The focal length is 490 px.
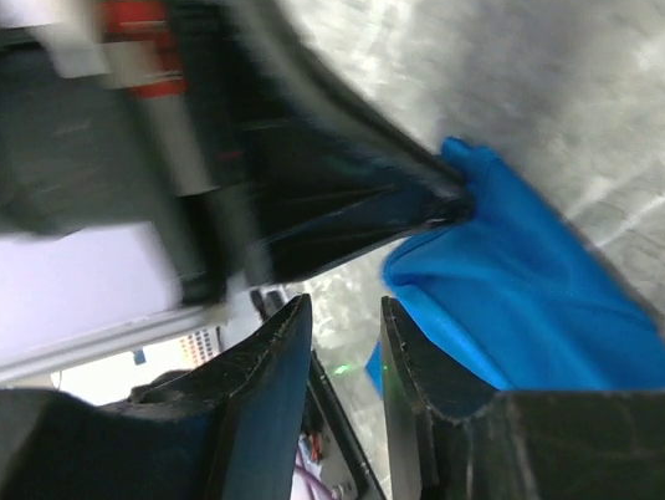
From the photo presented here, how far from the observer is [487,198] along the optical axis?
0.564ft

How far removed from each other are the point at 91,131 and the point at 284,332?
2.57 inches

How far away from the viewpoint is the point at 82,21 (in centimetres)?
9.6

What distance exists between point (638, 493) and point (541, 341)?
146 millimetres

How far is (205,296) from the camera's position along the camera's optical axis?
147 millimetres

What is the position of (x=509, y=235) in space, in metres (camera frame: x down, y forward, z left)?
(-0.005, 0.166, -0.061)

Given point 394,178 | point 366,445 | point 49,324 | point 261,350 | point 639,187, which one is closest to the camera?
point 261,350

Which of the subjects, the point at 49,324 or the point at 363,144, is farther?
the point at 49,324

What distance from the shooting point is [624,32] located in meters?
0.12

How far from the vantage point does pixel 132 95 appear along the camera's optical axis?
10.5 centimetres

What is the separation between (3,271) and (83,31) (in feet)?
2.05

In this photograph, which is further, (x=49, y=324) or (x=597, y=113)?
(x=49, y=324)

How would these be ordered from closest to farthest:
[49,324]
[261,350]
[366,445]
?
[261,350] → [366,445] → [49,324]

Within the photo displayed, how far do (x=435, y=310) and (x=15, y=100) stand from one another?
159mm

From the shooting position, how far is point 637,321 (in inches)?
5.22

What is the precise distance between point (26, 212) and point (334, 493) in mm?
380

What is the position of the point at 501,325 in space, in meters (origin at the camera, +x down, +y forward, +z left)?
(0.028, 0.181, -0.064)

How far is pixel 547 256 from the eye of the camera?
0.503 feet

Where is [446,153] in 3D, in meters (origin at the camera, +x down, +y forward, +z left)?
(-0.037, 0.186, -0.044)

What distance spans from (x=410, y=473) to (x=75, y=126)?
106 mm

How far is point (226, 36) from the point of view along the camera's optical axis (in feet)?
0.36

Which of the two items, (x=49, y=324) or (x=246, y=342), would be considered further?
(x=49, y=324)

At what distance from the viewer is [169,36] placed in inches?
3.83
